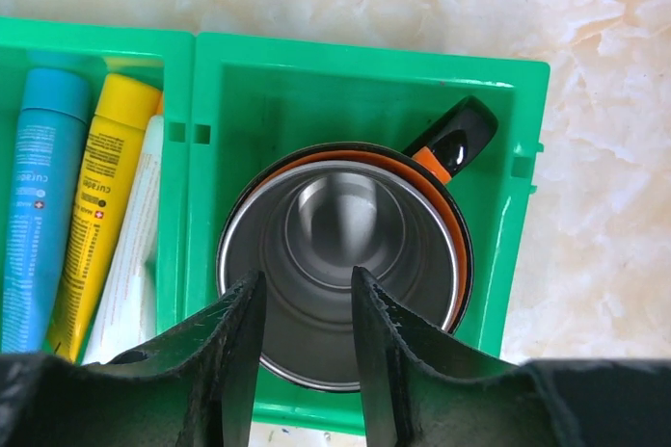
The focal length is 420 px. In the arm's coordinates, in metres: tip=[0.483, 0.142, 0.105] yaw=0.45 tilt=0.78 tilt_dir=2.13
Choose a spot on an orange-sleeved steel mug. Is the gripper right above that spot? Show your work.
Orange-sleeved steel mug: pixel (335, 217)
Where the gripper would land: (313, 266)
Offset right in the picture ≈ 0.009 m
Offset up in the picture ≈ 0.020 m
Picture right, in the arm's axes = (cos(yaw), sin(yaw)) = (cos(0.45), sin(0.45)) = (0.900, 0.435)
Picture up, in the arm's axes = (-sin(yaw), cos(yaw)) = (-0.435, 0.900)
Move = offset right · picture right + offset up · picture up = 0.009 · (0.900, 0.435) + 0.020 · (-0.435, 0.900) = (-0.001, 0.022) m
New position = tip + move = (0.483, 0.142) + (-0.001, 0.022) = (0.482, 0.164) m
Distance to move = √((-0.001)² + 0.022²) = 0.022 m
Lined up (within 0.02 m)? 0.022 ≥ 0.02, so no
